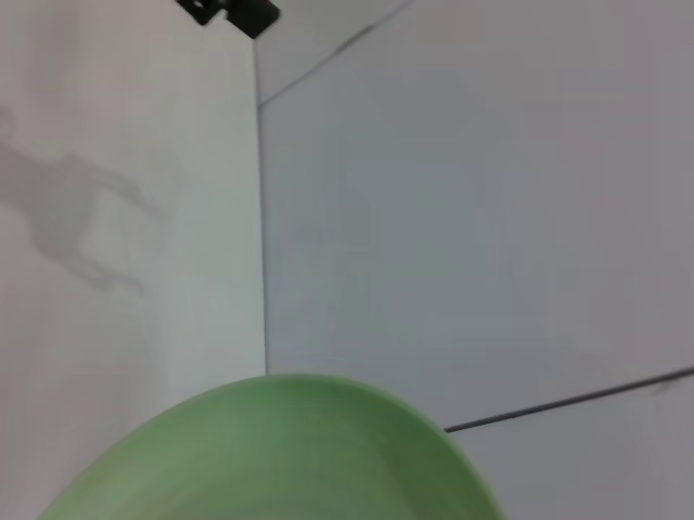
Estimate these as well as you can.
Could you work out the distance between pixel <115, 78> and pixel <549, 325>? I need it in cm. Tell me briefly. The straight-line distance between pixel <115, 78> and pixel <549, 325> is 42.3 centimeters.
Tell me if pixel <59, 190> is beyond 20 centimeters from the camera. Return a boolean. true
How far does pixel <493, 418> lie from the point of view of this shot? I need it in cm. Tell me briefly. Measured from the camera, pixel <493, 418> is 44.3 centimeters away.
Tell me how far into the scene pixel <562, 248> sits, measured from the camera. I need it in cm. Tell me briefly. From the viewpoint of this photo, pixel <562, 248> is 44.7 centimeters away.
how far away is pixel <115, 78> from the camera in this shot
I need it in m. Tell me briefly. The distance from the camera to pixel <115, 78> is 0.585 meters.
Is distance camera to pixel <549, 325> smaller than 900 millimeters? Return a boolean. true
